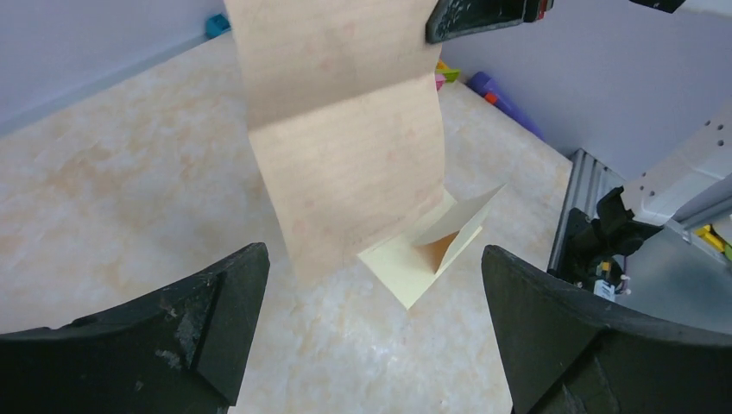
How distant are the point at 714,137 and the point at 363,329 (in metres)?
0.493

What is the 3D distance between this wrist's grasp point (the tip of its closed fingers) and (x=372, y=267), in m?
0.374

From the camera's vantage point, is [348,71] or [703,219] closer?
[348,71]

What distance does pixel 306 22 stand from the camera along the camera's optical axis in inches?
6.95

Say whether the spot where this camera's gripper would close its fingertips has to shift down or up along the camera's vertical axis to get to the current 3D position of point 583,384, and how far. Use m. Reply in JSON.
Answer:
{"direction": "down", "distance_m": 0.018}

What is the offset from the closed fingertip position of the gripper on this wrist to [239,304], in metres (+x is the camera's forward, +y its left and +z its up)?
(-0.030, 0.042, -0.012)

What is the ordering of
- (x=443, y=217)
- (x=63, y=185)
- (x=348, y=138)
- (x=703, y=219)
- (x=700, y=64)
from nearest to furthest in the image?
(x=348, y=138) → (x=63, y=185) → (x=443, y=217) → (x=700, y=64) → (x=703, y=219)

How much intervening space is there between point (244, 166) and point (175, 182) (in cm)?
9.2

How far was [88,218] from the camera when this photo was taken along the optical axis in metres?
0.421

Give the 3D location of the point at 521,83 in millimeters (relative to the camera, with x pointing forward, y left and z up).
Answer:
(858, -346, 287)

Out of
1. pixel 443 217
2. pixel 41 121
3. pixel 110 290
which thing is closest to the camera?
pixel 110 290

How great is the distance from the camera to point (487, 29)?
0.248 metres

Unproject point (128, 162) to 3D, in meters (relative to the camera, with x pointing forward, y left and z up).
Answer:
(0.472, 0.311, 0.057)

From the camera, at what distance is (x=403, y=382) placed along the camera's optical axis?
1.480 feet

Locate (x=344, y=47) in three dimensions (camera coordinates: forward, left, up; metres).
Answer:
(0.197, 0.014, 0.085)

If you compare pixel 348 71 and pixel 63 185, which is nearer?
pixel 348 71

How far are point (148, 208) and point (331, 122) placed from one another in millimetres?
344

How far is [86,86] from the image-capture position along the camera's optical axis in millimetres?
515

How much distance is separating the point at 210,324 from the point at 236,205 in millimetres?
421

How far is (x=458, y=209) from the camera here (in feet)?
2.021

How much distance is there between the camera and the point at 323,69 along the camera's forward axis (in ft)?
0.646

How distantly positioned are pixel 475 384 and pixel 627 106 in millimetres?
675

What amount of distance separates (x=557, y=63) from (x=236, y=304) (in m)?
0.877

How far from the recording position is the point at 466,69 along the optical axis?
90.0cm

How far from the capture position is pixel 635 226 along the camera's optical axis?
0.564m

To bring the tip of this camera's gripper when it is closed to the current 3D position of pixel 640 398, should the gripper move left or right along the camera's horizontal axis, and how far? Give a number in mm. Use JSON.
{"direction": "right", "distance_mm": 44}

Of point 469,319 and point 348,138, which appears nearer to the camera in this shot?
point 348,138
